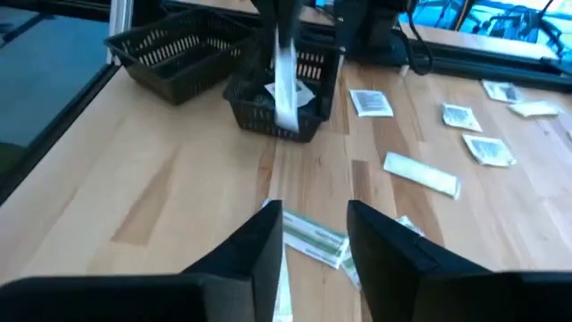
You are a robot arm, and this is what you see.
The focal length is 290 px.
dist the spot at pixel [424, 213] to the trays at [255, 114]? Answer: 0.208 m
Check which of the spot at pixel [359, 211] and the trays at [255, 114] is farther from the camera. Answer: Farther: the trays at [255, 114]
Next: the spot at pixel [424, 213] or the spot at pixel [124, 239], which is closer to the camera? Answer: The spot at pixel [124, 239] is the nearer one.
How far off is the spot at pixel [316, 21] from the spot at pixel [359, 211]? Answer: Approximately 0.536 m.
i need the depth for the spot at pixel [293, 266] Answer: The camera is 0.248 m from the spot at pixel [293, 266].
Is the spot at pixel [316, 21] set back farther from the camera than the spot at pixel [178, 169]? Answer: yep
